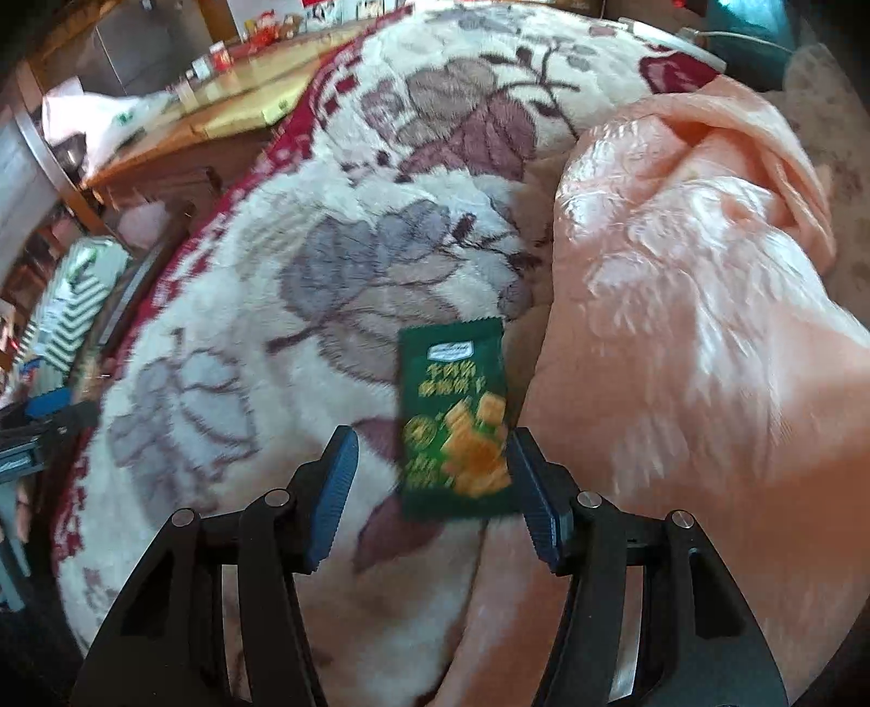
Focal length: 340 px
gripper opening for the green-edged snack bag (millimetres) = 45
